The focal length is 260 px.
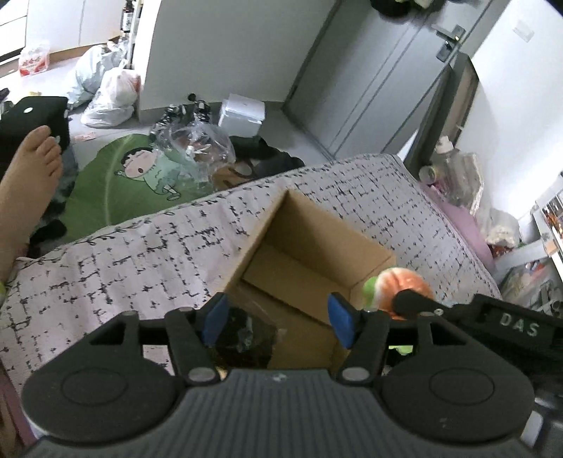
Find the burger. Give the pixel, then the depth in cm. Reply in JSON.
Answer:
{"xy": [398, 282], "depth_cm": 16.4}

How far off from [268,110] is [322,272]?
55.01 inches

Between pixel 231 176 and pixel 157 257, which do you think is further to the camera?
pixel 231 176

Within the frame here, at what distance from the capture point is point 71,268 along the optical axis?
21.5 centimetres

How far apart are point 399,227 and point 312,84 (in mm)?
1207

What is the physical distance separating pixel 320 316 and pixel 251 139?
0.978 meters

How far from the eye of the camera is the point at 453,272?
465 mm

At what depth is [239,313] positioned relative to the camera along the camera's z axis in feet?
0.749

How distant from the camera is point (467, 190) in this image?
26.49 inches

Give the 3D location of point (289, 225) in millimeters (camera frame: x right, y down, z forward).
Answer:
(13, -11, 308)

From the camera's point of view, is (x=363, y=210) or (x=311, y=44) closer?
(x=363, y=210)

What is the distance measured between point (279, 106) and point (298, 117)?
0.152 meters

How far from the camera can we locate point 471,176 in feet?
2.109

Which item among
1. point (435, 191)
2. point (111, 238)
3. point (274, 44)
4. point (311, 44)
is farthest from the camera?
point (311, 44)

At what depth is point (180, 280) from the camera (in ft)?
0.877

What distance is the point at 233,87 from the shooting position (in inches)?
47.28

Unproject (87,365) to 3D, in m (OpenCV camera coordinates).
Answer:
(-0.053, 0.036, 0.051)

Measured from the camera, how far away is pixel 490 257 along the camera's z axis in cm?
58.3
